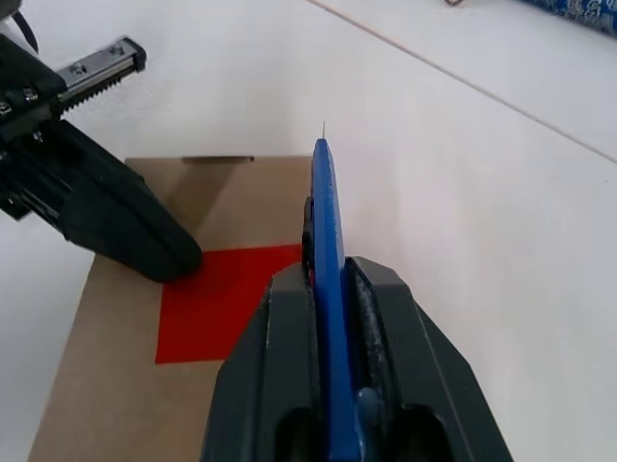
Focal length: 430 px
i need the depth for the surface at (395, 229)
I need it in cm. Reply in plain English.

Looks like 24.9 centimetres.

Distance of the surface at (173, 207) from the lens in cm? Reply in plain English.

18.7 centimetres or so.

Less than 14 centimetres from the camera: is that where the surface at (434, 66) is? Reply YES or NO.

NO

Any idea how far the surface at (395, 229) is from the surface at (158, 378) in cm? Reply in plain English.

Looks like 15.4 centimetres.

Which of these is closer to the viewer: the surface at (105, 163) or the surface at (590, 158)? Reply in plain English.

Pretty sure it's the surface at (105, 163).

